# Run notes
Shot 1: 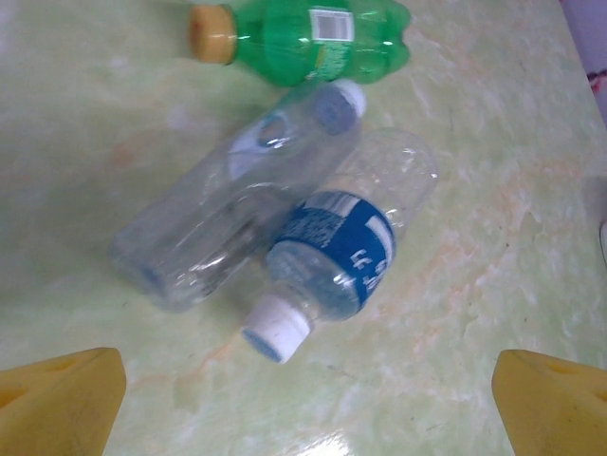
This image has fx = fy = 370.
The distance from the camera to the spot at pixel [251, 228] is 17.9 cm.
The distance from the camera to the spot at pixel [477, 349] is 30.7 cm.
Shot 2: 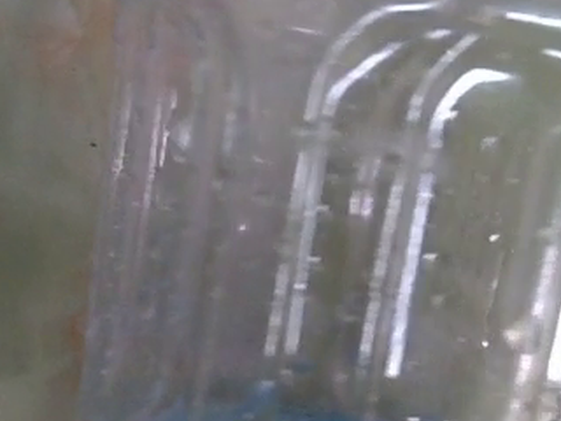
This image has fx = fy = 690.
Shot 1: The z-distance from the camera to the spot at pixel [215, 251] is 16.7 cm.
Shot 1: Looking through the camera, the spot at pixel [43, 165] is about 18.6 cm away.
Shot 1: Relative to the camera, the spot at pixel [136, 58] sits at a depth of 22.2 cm.
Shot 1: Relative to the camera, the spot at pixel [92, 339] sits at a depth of 17.9 cm.
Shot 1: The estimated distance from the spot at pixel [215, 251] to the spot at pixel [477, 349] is 24.7 cm.
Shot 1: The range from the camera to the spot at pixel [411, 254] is 29.6 cm.
